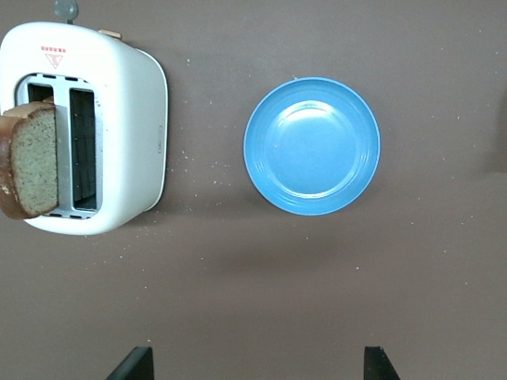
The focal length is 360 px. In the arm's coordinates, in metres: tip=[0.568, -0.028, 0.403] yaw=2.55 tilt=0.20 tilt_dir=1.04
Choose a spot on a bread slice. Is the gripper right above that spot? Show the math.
Bread slice: pixel (20, 139)
Spot straight below the gripper: (272, 185)
Error right in the picture ≈ -0.222 m
Error up in the picture ≈ 0.087 m
Picture right, in the arm's axes = (cos(yaw), sin(yaw)) = (cos(2.55), sin(2.55)) = (-0.830, 0.558)
Picture up, in the arm's axes = (-sin(yaw), cos(yaw)) = (-0.558, -0.830)
Move = error right × picture right + error up × picture up = -0.222 × (-0.830, 0.558) + 0.087 × (-0.558, -0.830) = (0.136, -0.196) m
New position = tip + move = (0.568, -0.028) + (0.136, -0.196) = (0.704, -0.224) m
Distance to move = √(0.136² + (-0.196)²) = 0.239 m
Lined up (within 0.02 m)? 0.239 ≥ 0.02, so no
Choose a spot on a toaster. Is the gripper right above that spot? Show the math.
Toaster: pixel (107, 88)
Spot straight below the gripper: (272, 185)
Error right in the picture ≈ -0.164 m
Error up in the picture ≈ 0.133 m
Picture right, in the arm's axes = (cos(yaw), sin(yaw)) = (cos(2.55), sin(2.55)) = (-0.830, 0.558)
Picture up, in the arm's axes = (-sin(yaw), cos(yaw)) = (-0.558, -0.830)
Move = error right × picture right + error up × picture up = -0.164 × (-0.830, 0.558) + 0.133 × (-0.558, -0.830) = (0.062, -0.202) m
New position = tip + move = (0.568, -0.028) + (0.062, -0.202) = (0.630, -0.230) m
Distance to move = √(0.062² + (-0.202)²) = 0.211 m
Lined up (within 0.02 m)? 0.211 ≥ 0.02, so no
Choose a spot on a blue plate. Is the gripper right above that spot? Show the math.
Blue plate: pixel (311, 136)
Spot straight below the gripper: (272, 185)
Error right in the picture ≈ 0.060 m
Error up in the picture ≈ 0.072 m
Picture right, in the arm's axes = (cos(yaw), sin(yaw)) = (cos(2.55), sin(2.55)) = (-0.830, 0.558)
Picture up, in the arm's axes = (-sin(yaw), cos(yaw)) = (-0.558, -0.830)
Move = error right × picture right + error up × picture up = 0.060 × (-0.830, 0.558) + 0.072 × (-0.558, -0.830) = (-0.090, -0.026) m
New position = tip + move = (0.568, -0.028) + (-0.090, -0.026) = (0.478, -0.054) m
Distance to move = √((-0.090)² + (-0.026)²) = 0.094 m
Lined up (within 0.02 m)? 0.094 ≥ 0.02, so no
